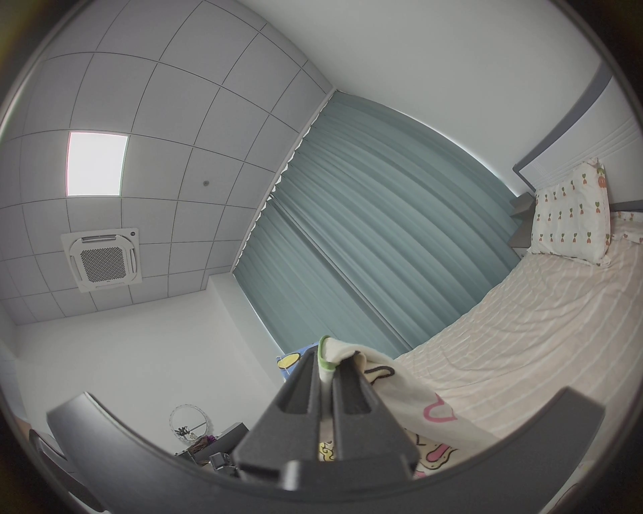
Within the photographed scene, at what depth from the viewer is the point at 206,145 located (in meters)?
1.297

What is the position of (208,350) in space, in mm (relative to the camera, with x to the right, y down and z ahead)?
(-1713, 1412, 2105)

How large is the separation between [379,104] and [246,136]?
4.737ft

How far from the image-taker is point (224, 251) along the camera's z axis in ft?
8.350

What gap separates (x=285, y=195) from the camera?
218.7 cm

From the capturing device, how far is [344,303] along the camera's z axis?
1877mm

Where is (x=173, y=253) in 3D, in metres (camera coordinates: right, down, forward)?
(-1.961, -0.050, 1.838)

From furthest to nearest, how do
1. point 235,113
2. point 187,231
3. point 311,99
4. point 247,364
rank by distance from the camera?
point 247,364, point 187,231, point 311,99, point 235,113

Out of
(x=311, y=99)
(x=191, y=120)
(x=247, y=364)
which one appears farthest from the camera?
(x=247, y=364)

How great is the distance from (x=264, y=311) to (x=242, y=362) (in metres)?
0.898

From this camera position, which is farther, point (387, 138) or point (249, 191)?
point (249, 191)

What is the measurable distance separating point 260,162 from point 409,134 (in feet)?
5.494

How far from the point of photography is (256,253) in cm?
260.8

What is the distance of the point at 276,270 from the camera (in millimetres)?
2391

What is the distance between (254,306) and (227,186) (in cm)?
192.5

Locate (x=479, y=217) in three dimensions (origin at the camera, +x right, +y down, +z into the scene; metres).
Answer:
(1.329, -0.338, 1.128)

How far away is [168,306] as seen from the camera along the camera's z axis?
215.4cm

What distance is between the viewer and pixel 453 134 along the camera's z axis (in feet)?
3.317

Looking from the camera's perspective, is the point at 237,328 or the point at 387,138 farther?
the point at 237,328

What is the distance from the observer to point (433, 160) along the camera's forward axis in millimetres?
1258

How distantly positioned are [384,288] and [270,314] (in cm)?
180.2

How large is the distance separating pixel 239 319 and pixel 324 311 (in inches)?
56.38

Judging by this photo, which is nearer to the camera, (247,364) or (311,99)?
(311,99)
